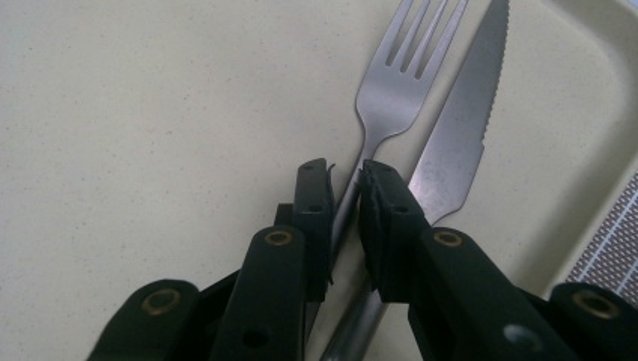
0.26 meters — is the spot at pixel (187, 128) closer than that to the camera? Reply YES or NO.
YES.

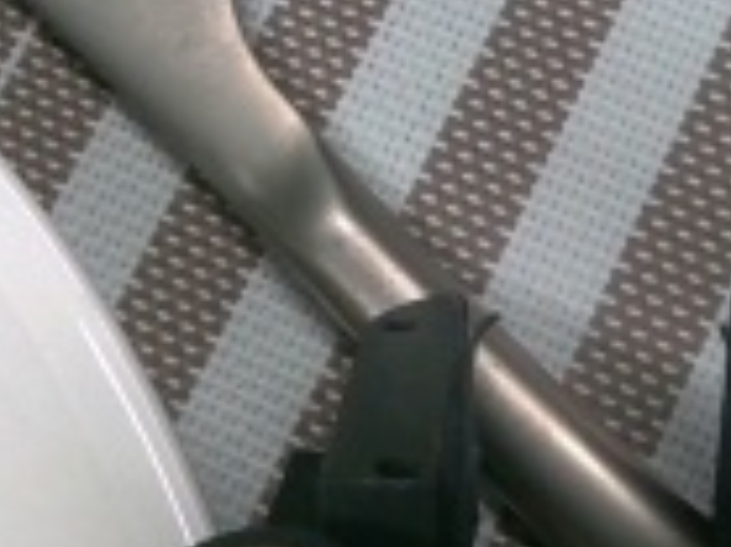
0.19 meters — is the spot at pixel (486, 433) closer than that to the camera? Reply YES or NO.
YES.

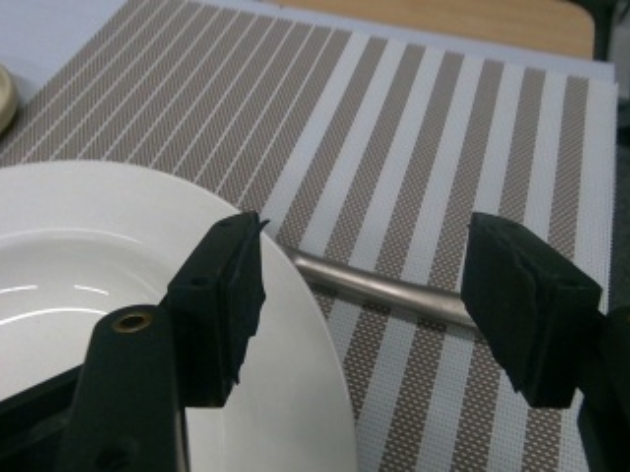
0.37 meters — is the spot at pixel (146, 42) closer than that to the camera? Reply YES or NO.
YES.

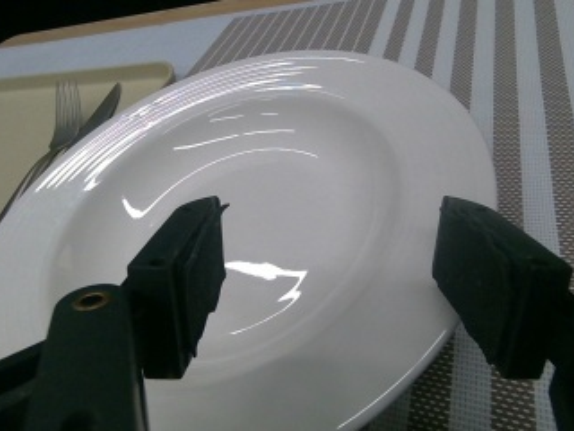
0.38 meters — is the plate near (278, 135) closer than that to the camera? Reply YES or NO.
YES.

